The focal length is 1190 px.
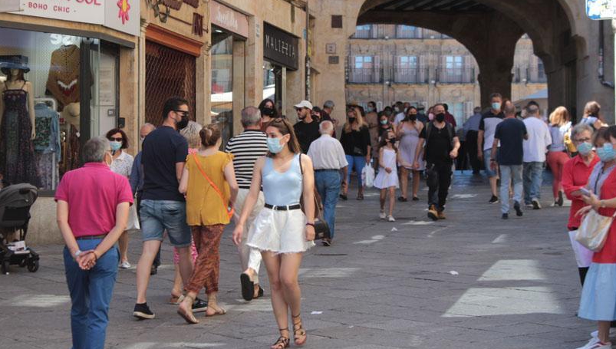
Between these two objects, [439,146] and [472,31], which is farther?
[472,31]

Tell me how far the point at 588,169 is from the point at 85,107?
8.50 metres

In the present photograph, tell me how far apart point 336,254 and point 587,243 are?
6470 mm

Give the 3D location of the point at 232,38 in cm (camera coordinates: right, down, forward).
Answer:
(-147, -265, 2330)

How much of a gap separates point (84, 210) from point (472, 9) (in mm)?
35835

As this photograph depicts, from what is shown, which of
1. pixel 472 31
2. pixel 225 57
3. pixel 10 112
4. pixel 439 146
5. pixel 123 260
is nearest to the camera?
pixel 123 260

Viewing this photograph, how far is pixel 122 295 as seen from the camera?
414 inches

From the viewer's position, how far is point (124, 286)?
11.1 meters

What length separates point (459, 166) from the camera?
3293 centimetres

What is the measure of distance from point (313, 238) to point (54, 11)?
783 cm

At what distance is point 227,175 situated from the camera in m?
9.43

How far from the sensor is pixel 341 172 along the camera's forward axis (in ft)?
73.5

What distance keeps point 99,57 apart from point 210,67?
5208 mm

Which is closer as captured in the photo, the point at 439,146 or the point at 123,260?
the point at 123,260

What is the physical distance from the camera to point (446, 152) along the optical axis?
18.5m

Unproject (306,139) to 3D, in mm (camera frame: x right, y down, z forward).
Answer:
(-22, -491, 16957)

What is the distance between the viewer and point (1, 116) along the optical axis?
1453 centimetres

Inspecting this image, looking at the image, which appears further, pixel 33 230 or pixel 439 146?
pixel 439 146

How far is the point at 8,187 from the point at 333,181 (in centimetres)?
446

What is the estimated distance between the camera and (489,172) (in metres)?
21.2

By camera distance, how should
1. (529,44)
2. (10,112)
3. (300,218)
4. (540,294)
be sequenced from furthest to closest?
(529,44), (10,112), (540,294), (300,218)

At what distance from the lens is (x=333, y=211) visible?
49.7 feet

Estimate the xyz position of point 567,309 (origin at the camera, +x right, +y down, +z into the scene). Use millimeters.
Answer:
(2088, 1087, 9592)
